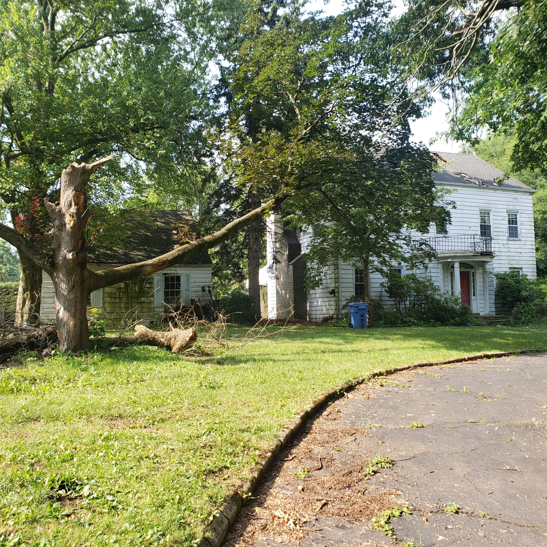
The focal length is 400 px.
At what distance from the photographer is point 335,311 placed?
20562mm

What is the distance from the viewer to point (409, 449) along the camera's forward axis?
422cm

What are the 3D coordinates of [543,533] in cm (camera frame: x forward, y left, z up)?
(269, -182, -176)

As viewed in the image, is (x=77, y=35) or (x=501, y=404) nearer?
(x=501, y=404)

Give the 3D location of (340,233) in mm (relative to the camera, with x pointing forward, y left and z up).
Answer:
(16469, -2790, 1641)

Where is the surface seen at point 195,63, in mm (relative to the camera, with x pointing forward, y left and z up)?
(16531, 3233, 8735)

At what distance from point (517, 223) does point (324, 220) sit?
14.9m

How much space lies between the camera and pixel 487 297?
2266cm

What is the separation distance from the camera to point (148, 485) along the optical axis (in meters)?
2.99

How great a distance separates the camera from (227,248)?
20516mm

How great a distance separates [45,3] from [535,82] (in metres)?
17.1

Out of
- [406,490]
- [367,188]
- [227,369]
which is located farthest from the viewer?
[367,188]

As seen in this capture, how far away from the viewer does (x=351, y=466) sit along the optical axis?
3842 mm

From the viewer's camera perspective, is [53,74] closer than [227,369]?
No

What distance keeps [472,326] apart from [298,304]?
993 centimetres

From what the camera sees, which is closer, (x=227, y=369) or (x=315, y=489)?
(x=315, y=489)

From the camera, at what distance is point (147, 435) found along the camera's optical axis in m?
4.00

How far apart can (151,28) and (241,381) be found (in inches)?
611

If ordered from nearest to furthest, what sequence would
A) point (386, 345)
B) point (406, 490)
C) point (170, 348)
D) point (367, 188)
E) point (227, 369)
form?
point (406, 490) < point (227, 369) < point (170, 348) < point (386, 345) < point (367, 188)

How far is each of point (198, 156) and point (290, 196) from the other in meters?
4.97

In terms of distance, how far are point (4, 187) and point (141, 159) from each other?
4369mm

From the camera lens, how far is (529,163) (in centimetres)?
1127

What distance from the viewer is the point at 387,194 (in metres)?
14.8
